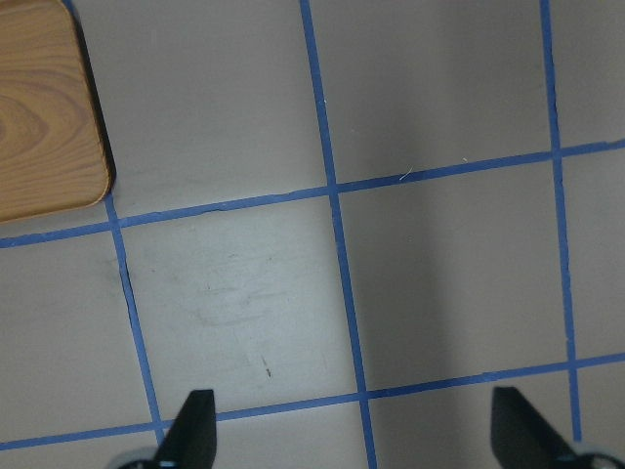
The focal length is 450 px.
**The point at [454, 117] is how far from the camera? Write numbers in words.**
Forty-eight centimetres.

**camera to the point at [71, 113] distance pls
Write numbers in words.**
Forty-seven centimetres.

**Estimate how far the point at [71, 113] lies from the point at [266, 173] in the physical scene. Write numbers in words.**
Twenty-one centimetres.

**What's the 3D distance the point at [290, 226] to the point at [527, 376]? Write numbers in words.**
Thirty-two centimetres.

**What's the distance between the point at [454, 117] and the point at [313, 453]? Write numbers in words.**
Forty-one centimetres.

**depth of the point at [527, 376]
Write numbers in words.**
Fifty-one centimetres.

**What's the distance from my viewpoint to the point at [63, 333]? Write numbers in words.**
Fifty-one centimetres.

